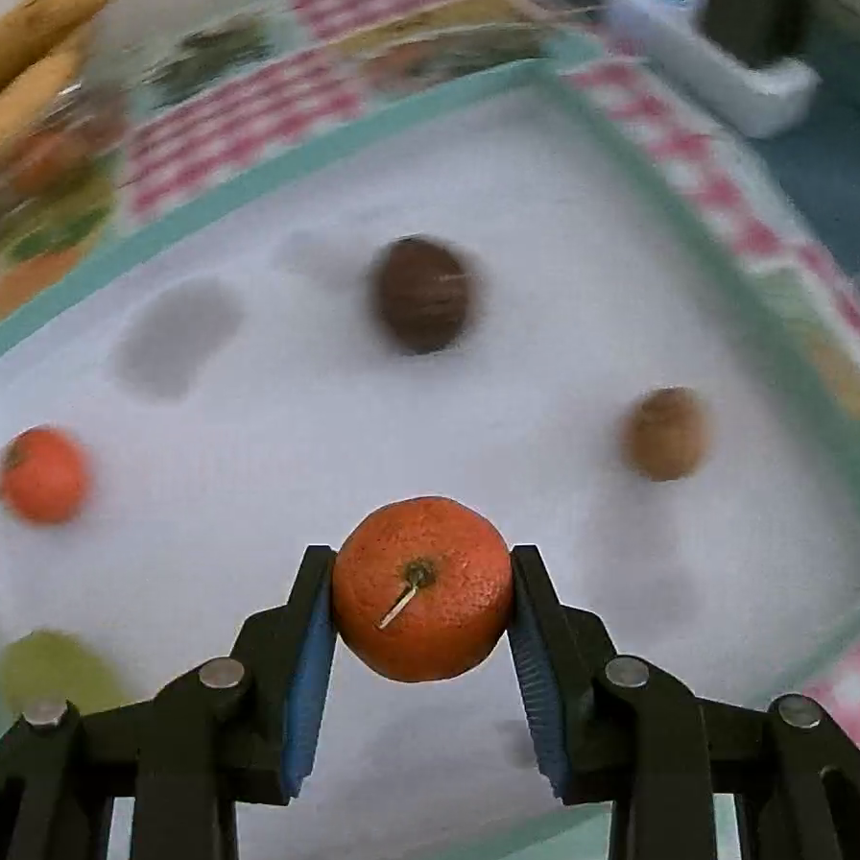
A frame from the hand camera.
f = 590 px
Q1. To slide the green fruit at (x=47, y=664) to the horizontal centre of the photo, which way should it move, left or right?
A1. Right

Q2. If you flipped this picture across its vertical axis, on which side of the green fruit at (x=47, y=664) would the dark fruit at (x=420, y=278) be: right or left?
A2. Left

Q3. To find the dark fruit at (x=420, y=278) in the image after spotting the small brown fruit at (x=666, y=439), should I look right or left?
A3. Left

